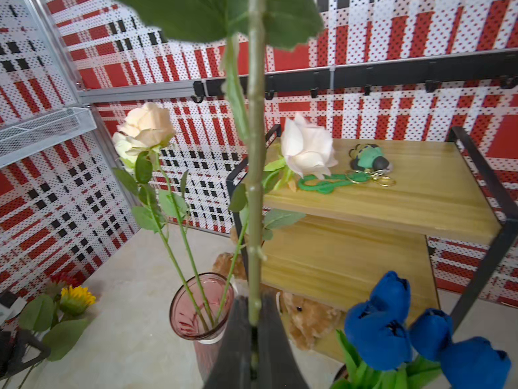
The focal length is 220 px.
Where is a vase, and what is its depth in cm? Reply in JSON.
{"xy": [186, 321], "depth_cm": 34.7}
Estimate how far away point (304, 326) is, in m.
0.432
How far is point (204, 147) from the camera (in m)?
0.631
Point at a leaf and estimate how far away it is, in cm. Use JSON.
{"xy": [61, 338], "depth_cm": 52.4}
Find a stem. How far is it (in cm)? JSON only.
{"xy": [206, 302], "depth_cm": 37.6}
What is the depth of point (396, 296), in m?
0.208
